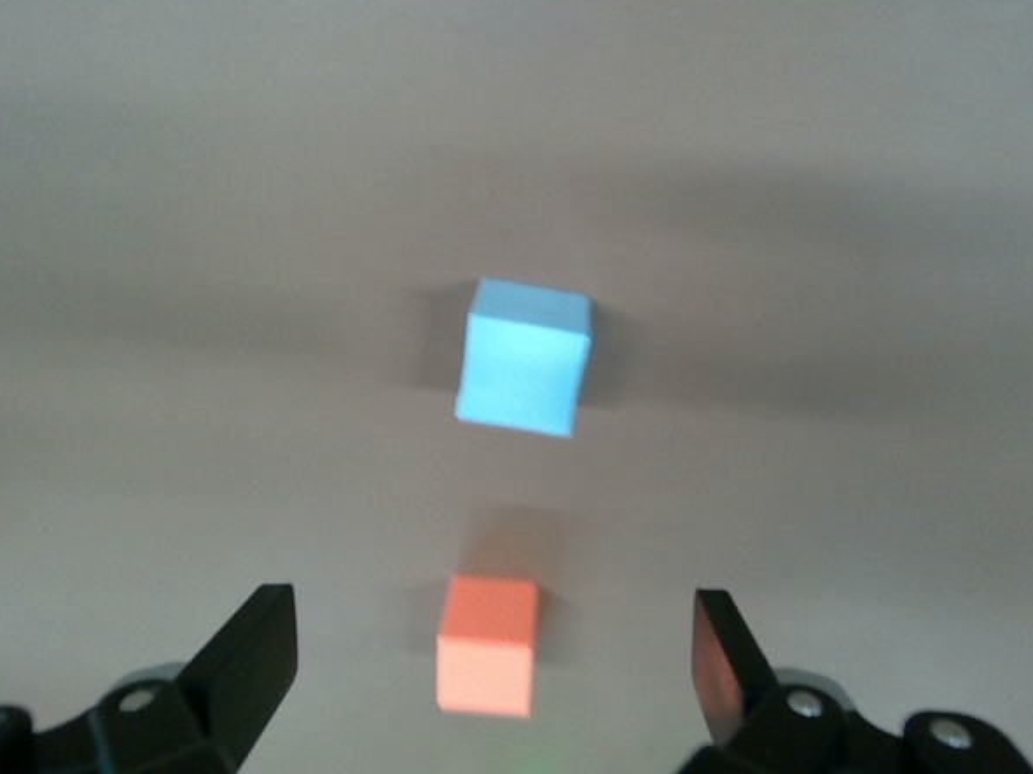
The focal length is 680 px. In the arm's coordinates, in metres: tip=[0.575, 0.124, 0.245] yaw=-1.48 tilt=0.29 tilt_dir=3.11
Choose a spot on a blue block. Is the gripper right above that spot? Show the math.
Blue block: at (523, 359)
Going straight down, the gripper lands at: (533, 326)
Offset right in the image ≈ -0.006 m
Offset up in the image ≈ -0.017 m
Image right, in the arm's axes = (cos(yaw), sin(yaw)) = (cos(-1.48), sin(-1.48)) = (0.091, -0.996)
Image up, in the arm's axes = (-sin(yaw), cos(yaw)) = (0.996, 0.091)
Move = offset right × image right + offset up × image up = -0.006 × (0.091, -0.996) + (-0.017) × (0.996, 0.091) = (-0.017, 0.004) m
New position = tip + move = (0.575, 0.124) + (-0.017, 0.004) = (0.558, 0.128) m
Distance to move = √((-0.017)² + 0.004²) = 0.017 m
Lined up (within 0.02 m)? 0.017 < 0.02, so yes
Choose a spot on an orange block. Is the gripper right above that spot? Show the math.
Orange block: at (486, 643)
Going straight down, the gripper lands at: (533, 326)
Offset right in the image ≈ -0.035 m
Offset up in the image ≈ -0.217 m
Image right, in the arm's axes = (cos(yaw), sin(yaw)) = (cos(-1.48), sin(-1.48)) = (0.091, -0.996)
Image up, in the arm's axes = (-sin(yaw), cos(yaw)) = (0.996, 0.091)
Move = offset right × image right + offset up × image up = -0.035 × (0.091, -0.996) + (-0.217) × (0.996, 0.091) = (-0.219, 0.015) m
New position = tip + move = (0.575, 0.124) + (-0.219, 0.015) = (0.356, 0.139) m
Distance to move = √((-0.219)² + 0.015²) = 0.220 m
Lined up (within 0.02 m)? 0.220 ≥ 0.02, so no
